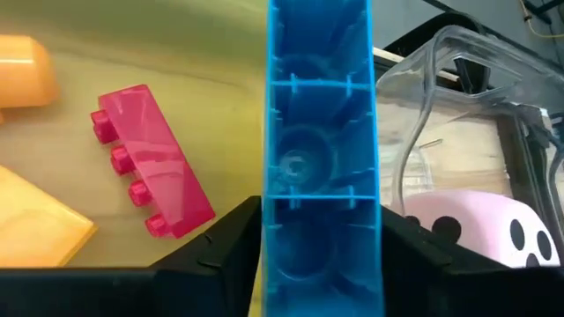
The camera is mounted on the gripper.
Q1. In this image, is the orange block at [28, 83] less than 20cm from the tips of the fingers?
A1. yes

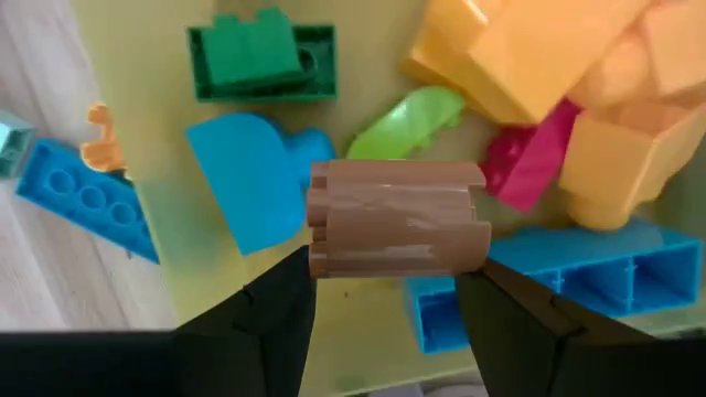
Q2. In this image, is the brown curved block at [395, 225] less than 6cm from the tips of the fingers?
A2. yes

